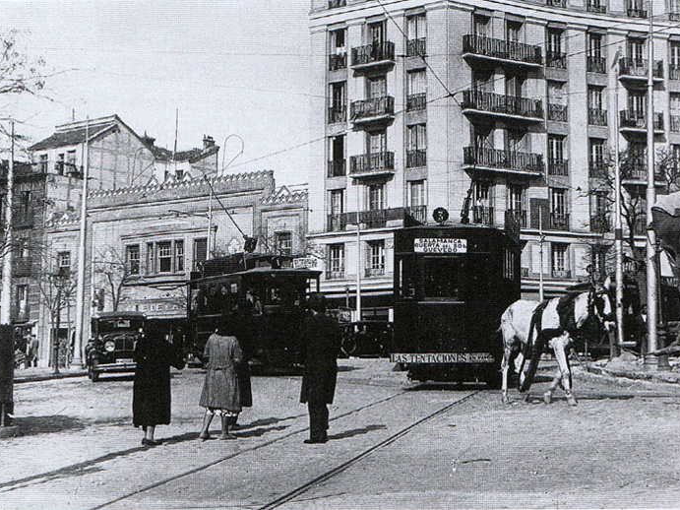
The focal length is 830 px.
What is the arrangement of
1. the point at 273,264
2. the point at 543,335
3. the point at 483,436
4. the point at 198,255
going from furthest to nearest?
1. the point at 198,255
2. the point at 273,264
3. the point at 543,335
4. the point at 483,436

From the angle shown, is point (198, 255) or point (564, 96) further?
point (198, 255)

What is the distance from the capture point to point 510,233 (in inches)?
711

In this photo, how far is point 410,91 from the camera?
3969cm

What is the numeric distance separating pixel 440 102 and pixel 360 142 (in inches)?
200

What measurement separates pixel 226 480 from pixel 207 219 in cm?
3849

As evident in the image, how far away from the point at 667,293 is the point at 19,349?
90.4 feet

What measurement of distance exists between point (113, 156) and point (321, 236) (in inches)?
565

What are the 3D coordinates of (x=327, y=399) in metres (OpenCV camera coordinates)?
(-0.16, 1.83, 10.53)

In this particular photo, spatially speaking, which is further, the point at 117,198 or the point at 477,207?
the point at 117,198

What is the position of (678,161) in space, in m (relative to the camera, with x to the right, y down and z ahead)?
(6.78, -1.86, 16.55)

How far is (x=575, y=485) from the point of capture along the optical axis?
7.09m

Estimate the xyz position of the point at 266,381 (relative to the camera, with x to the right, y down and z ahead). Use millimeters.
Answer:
(-1827, 3131, 20548)

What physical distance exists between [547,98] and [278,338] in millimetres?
15234

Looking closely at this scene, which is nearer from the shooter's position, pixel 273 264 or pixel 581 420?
pixel 581 420

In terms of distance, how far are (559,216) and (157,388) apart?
2485cm

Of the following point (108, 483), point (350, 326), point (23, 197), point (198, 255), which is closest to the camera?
point (108, 483)

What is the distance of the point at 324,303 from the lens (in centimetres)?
1107

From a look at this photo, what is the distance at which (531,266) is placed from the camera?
38.9 metres

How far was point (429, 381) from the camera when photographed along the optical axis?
63.6 feet

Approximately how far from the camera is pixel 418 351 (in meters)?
16.0

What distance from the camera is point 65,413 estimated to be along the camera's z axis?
15.0 meters

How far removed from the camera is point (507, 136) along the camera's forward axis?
36.5 meters
